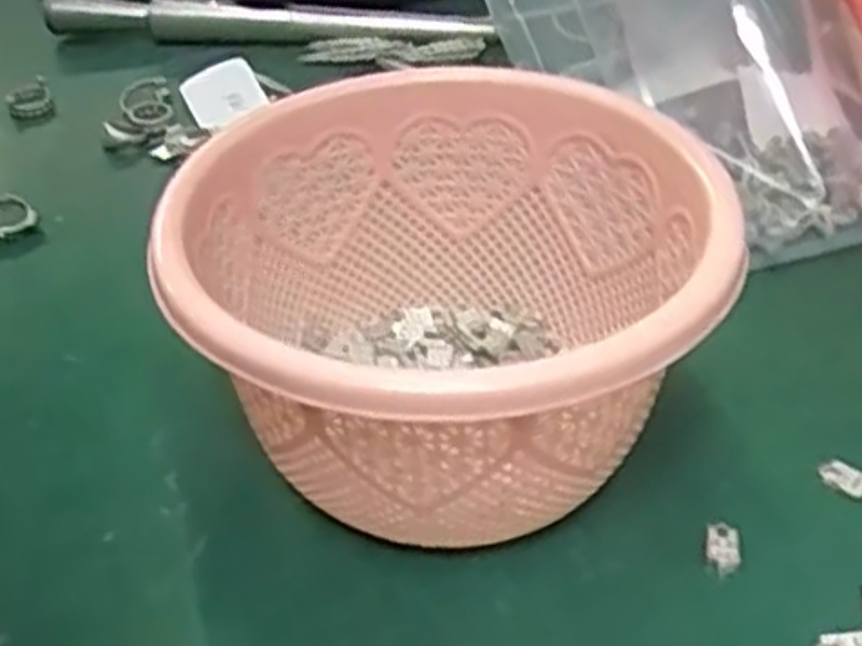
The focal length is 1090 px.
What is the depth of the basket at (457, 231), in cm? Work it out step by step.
Opposite edges: (146, 273), (746, 273)
Real size ≈ 17.0 cm
Apparent size = 746 - 146 = 600 px
Depth = focal length * real size / apparent size = 1090 * 17.0 / 600 = 30.9 cm
